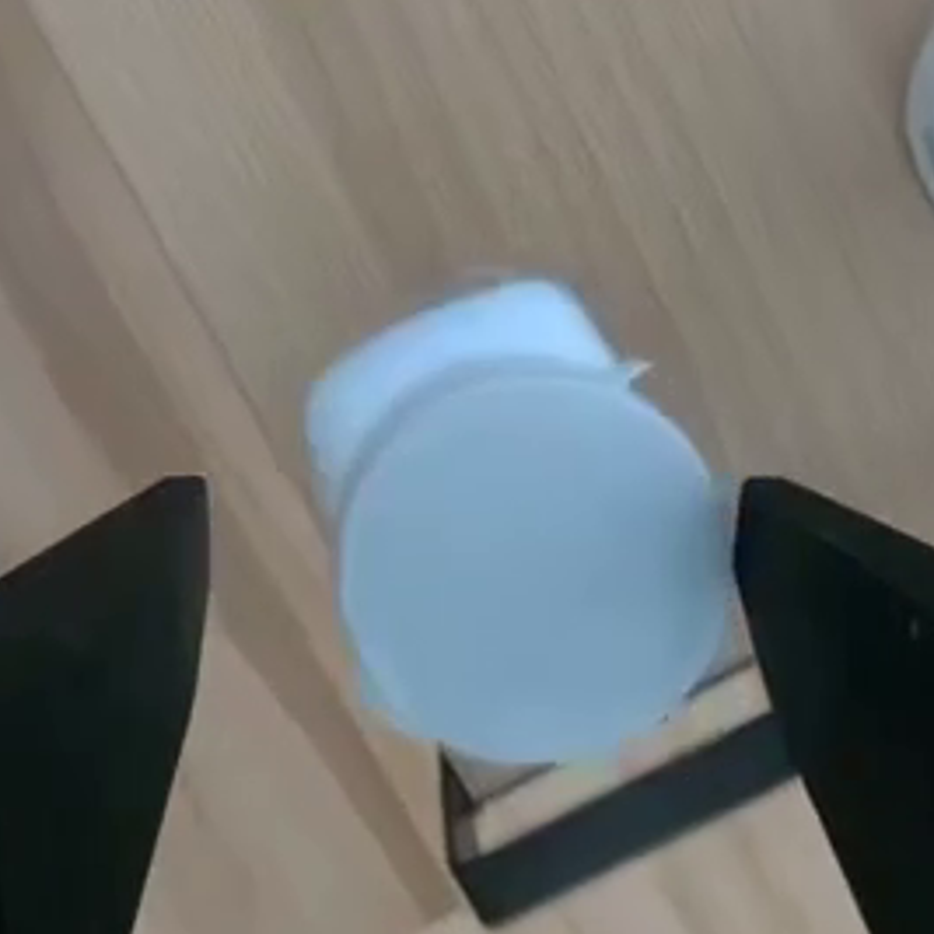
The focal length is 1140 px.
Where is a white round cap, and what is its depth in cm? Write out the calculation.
Location: (533, 512)
Endpoints: (535, 369), (535, 760)
Size in pixels = 760 - 369 = 391 px
Actual size ≈ 3.9 cm
Depth = focal length · actual size / size in pixels = 1140 · 3.9 / 391 = 11.4 cm
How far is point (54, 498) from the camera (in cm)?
34.4
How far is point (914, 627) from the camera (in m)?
0.08
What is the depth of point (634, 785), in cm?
16.7
